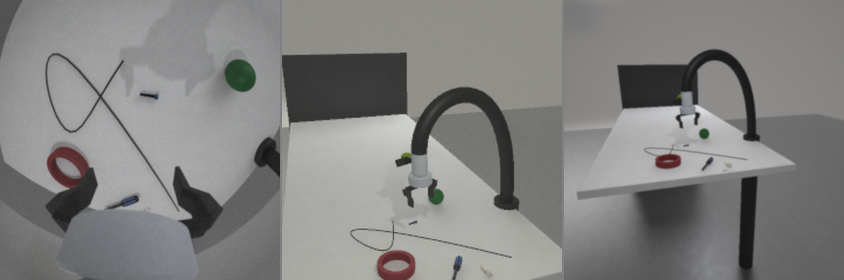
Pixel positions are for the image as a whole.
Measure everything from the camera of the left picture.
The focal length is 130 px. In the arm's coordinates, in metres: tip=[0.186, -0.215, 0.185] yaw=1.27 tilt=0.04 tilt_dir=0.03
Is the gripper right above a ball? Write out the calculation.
Ball: at (240, 75)
Where the gripper would land: (136, 132)
Error right in the picture ~ 0.155 m
Error up in the picture ~ 0.107 m
Picture right, in the arm's axes = (cos(yaw), sin(yaw)) = (cos(1.27), sin(1.27)) = (0.296, 0.955)
Picture up, in the arm's axes = (-sin(yaw), cos(yaw)) = (-0.955, 0.296)
Move = error right * picture right + error up * picture up = 0.155 * (0.296, 0.955) + 0.107 * (-0.955, 0.296) = (-0.056, 0.180) m
Target = tip + move = (0.186, -0.215) + (-0.056, 0.180) = (0.130, -0.035) m
Distance to move = sqrt((-0.056)**2 + 0.180**2) = 0.189 m
Lined up (within 0.02 m)? 0.189 >= 0.02, so no
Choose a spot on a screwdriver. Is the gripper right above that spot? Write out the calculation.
Screwdriver: at (125, 202)
Where the gripper would land: (136, 132)
Error right in the picture ~ -0.034 m
Error up in the picture ~ -0.174 m
Picture right, in the arm's axes = (cos(yaw), sin(yaw)) = (cos(1.27), sin(1.27)) = (0.296, 0.955)
Picture up, in the arm's axes = (-sin(yaw), cos(yaw)) = (-0.955, 0.296)
Move = error right * picture right + error up * picture up = -0.034 * (0.296, 0.955) + (-0.174) * (-0.955, 0.296) = (0.156, -0.084) m
Target = tip + move = (0.186, -0.215) + (0.156, -0.084) = (0.342, -0.299) m
Distance to move = sqrt(0.156**2 + (-0.084)**2) = 0.177 m
Lined up (within 0.02 m)? 0.177 >= 0.02, so no
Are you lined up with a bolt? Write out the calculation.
Bolt: at (150, 95)
Where the gripper would land: (136, 132)
Error right in the picture ~ 0.024 m
Error up in the picture ~ 0.062 m
Picture right, in the arm's axes = (cos(yaw), sin(yaw)) = (cos(1.27), sin(1.27)) = (0.296, 0.955)
Picture up, in the arm's axes = (-sin(yaw), cos(yaw)) = (-0.955, 0.296)
Move = error right * picture right + error up * picture up = 0.024 * (0.296, 0.955) + 0.062 * (-0.955, 0.296) = (-0.052, 0.041) m
Target = tip + move = (0.186, -0.215) + (-0.052, 0.041) = (0.134, -0.174) m
Distance to move = sqrt((-0.052)**2 + 0.041**2) = 0.066 m
Lined up (within 0.02 m)? 0.066 >= 0.02, so no
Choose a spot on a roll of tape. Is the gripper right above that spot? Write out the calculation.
Roll of tape: at (71, 157)
Where the gripper would land: (136, 132)
Error right in the picture ~ -0.125 m
Error up in the picture ~ -0.036 m
Picture right, in the arm's axes = (cos(yaw), sin(yaw)) = (cos(1.27), sin(1.27)) = (0.296, 0.955)
Picture up, in the arm's axes = (-sin(yaw), cos(yaw)) = (-0.955, 0.296)
Move = error right * picture right + error up * picture up = -0.125 * (0.296, 0.955) + (-0.036) * (-0.955, 0.296) = (-0.003, -0.130) m
Target = tip + move = (0.186, -0.215) + (-0.003, -0.130) = (0.183, -0.345) m
Distance to move = sqrt((-0.003)**2 + (-0.130)**2) = 0.130 m
Lined up (within 0.02 m)? 0.130 >= 0.02, so no
